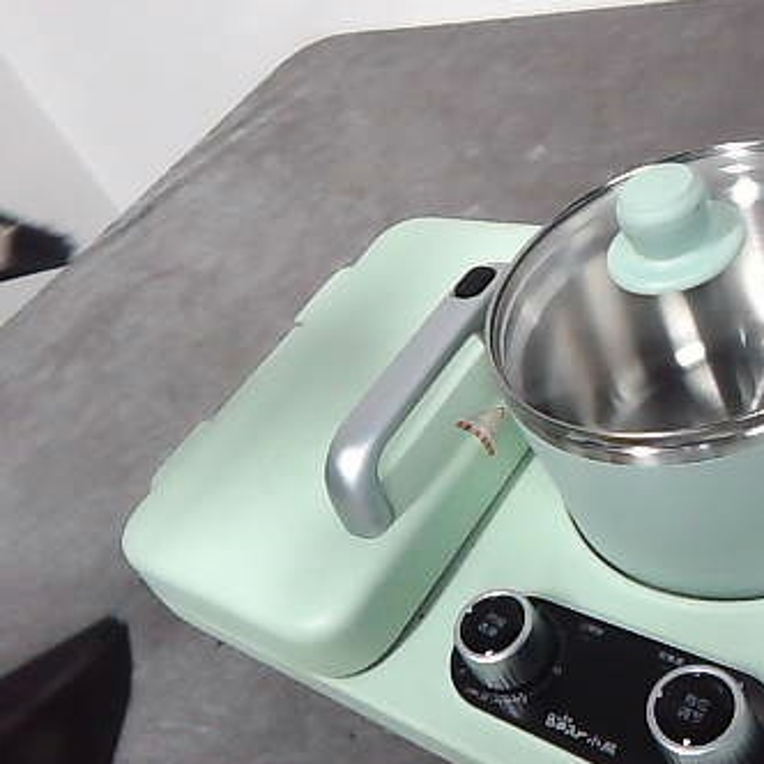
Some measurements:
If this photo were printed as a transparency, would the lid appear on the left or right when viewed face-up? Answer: right
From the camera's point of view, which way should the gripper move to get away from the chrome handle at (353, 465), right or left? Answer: right
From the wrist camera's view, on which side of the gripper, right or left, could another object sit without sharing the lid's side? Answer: left
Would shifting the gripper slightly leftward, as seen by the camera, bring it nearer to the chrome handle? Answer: yes
